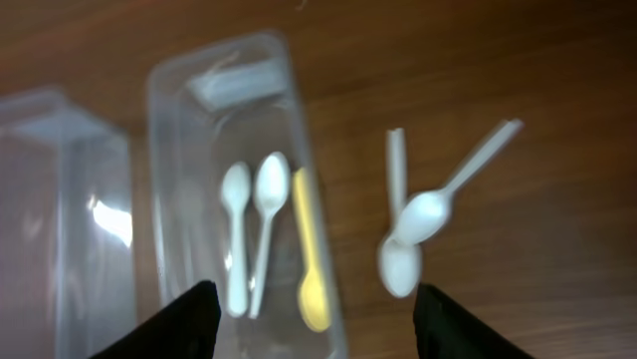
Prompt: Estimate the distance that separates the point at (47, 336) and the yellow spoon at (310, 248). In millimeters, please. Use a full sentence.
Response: The vector from the point at (47, 336) to the yellow spoon at (310, 248) has a length of 324 millimeters.

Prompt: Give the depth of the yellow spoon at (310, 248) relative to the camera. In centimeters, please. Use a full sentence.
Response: Along the camera's viewing axis, the yellow spoon at (310, 248) is 32.2 centimeters out.

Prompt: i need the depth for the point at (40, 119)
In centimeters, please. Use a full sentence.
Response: Relative to the camera, the point at (40, 119) sits at a depth of 35.1 centimeters.

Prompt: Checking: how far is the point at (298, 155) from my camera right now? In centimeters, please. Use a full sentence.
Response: From the viewpoint of this photo, the point at (298, 155) is 35.6 centimeters away.

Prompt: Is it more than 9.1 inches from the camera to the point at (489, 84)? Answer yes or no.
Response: Yes.

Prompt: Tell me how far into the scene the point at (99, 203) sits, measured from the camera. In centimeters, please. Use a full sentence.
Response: The camera is separated from the point at (99, 203) by 38.9 centimeters.

